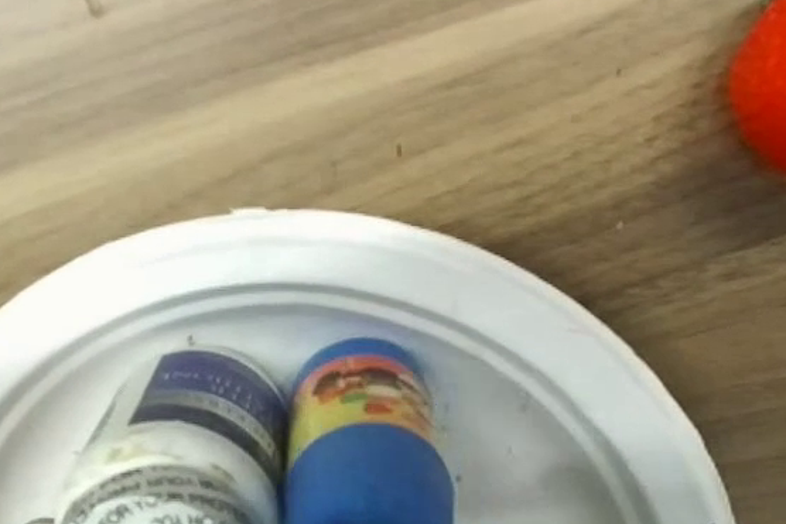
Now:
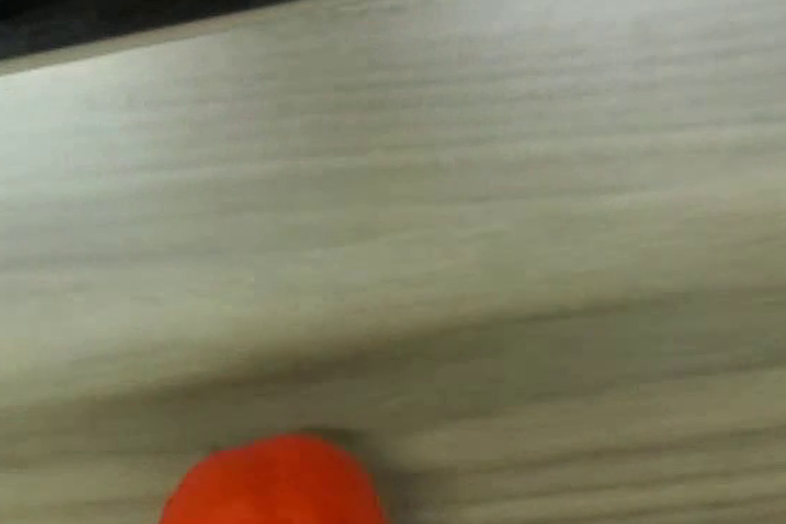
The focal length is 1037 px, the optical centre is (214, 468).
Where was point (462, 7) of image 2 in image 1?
out of view
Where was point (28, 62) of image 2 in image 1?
out of view
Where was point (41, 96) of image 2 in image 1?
out of view
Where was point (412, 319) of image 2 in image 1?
out of view
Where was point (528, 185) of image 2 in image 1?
out of view
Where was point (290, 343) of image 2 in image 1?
out of view
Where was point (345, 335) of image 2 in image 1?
out of view
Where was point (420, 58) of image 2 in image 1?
out of view
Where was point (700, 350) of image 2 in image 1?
out of view
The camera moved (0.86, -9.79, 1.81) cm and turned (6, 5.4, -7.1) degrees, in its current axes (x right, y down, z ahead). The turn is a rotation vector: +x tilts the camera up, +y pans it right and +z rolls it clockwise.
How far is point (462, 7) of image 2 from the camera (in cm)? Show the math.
Match in image 1: out of view, so can't triangulate
Depth by eye ≈ 18.8 cm
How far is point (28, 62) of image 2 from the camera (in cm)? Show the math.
Match in image 1: out of view, so can't triangulate
Depth by eye ≈ 19.6 cm
